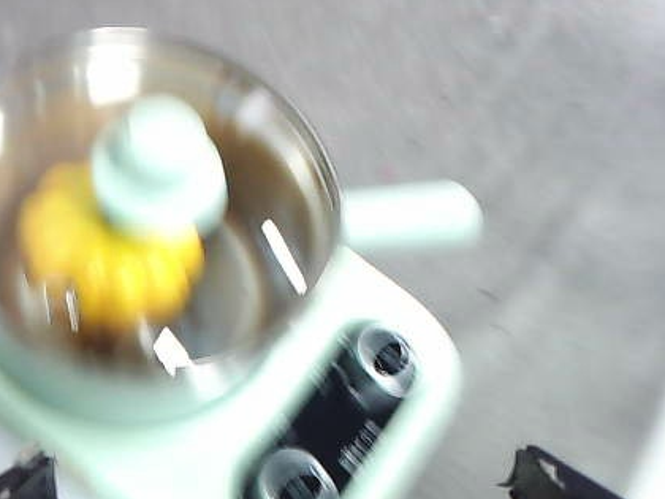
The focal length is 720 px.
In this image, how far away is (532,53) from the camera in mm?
613

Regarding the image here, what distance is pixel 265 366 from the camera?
354 millimetres

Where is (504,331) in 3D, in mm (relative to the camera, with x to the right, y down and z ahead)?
(114, 55, 483)

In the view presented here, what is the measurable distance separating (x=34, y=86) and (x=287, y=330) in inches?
5.47

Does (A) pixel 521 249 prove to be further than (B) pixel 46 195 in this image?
Yes

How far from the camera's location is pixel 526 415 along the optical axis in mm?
460

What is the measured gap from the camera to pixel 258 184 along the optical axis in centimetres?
32.5

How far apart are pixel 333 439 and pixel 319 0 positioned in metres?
0.357

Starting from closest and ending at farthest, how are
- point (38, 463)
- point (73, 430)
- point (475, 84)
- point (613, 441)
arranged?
point (38, 463)
point (73, 430)
point (613, 441)
point (475, 84)

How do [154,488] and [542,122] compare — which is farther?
[542,122]

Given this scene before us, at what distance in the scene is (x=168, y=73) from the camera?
31.5 cm

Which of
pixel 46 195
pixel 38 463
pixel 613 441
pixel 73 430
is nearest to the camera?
pixel 38 463

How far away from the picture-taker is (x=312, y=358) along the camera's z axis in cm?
36.8

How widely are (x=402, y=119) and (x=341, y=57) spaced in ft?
0.217

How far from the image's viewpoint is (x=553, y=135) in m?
0.579

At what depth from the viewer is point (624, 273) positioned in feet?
1.761

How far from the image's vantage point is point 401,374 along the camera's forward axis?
14.33 inches

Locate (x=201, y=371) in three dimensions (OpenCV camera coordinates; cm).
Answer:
(-4.7, 4.4, 25.5)

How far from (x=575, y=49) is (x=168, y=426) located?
48.1 centimetres

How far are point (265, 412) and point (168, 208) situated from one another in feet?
0.433

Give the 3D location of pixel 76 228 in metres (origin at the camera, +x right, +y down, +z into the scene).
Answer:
(-0.096, -0.008, 0.266)

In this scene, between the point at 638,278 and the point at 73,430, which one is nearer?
the point at 73,430

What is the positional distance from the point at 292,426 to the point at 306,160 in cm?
13.0
